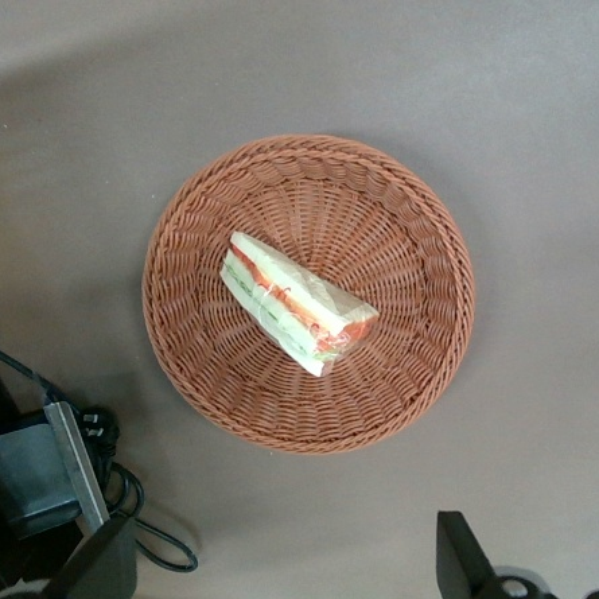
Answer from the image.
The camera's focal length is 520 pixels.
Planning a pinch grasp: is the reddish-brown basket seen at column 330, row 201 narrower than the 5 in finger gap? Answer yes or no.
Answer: No.
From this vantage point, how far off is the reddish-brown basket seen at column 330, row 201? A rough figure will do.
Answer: 19 in.
